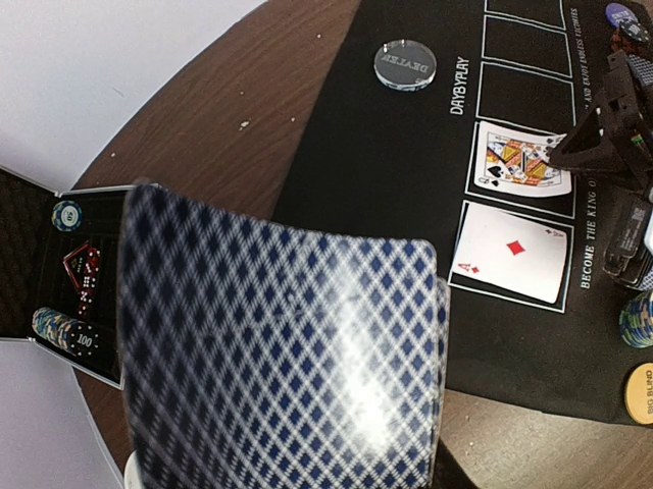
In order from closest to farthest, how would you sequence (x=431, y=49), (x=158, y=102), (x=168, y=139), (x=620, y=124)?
(x=620, y=124)
(x=431, y=49)
(x=168, y=139)
(x=158, y=102)

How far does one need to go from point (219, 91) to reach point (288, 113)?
108 millimetres

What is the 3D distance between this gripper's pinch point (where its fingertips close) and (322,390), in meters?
0.047

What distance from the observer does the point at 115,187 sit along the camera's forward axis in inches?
12.59

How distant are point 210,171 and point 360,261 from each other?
311 mm

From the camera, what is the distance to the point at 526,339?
0.712 ft

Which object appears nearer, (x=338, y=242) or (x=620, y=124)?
(x=338, y=242)

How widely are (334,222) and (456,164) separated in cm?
11.2

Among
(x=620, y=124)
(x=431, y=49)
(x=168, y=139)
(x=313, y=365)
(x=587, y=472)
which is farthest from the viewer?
(x=168, y=139)

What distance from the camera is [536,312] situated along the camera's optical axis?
0.221 meters

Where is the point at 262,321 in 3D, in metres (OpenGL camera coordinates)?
(-0.012, -0.011, -0.053)

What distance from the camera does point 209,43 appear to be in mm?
391

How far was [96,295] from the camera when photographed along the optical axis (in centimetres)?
31.8

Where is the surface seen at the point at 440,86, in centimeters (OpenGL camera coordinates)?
(9.7, 15.7, -28.5)

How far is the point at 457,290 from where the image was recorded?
23.7cm

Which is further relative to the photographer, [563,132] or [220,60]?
[220,60]

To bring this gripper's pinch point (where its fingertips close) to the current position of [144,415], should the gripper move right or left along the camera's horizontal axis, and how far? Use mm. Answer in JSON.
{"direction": "left", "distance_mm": 28}

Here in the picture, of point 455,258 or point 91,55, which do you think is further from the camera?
point 91,55

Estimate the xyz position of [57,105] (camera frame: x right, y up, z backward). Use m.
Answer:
(-0.359, 0.192, -0.312)

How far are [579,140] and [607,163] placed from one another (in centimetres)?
4.6

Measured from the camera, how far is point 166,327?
43 millimetres

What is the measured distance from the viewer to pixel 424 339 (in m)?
0.062

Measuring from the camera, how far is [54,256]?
13.47 inches

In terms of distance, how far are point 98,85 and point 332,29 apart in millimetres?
307

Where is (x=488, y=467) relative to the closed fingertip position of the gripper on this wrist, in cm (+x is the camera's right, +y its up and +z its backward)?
(11.4, -10.8, -11.4)

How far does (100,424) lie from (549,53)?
0.638 meters

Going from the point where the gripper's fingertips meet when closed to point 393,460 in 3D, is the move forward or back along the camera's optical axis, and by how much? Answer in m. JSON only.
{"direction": "back", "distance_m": 0.035}
